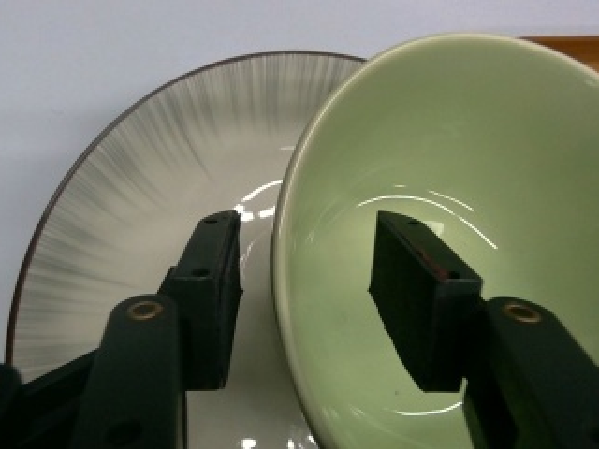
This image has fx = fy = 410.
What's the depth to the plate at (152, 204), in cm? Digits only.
12.9
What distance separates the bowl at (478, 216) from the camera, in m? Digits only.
0.149
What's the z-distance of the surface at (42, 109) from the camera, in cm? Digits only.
13.8
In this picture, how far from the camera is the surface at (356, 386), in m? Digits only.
0.133
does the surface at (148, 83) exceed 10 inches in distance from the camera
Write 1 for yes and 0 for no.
0
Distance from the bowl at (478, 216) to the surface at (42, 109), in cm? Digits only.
16.0
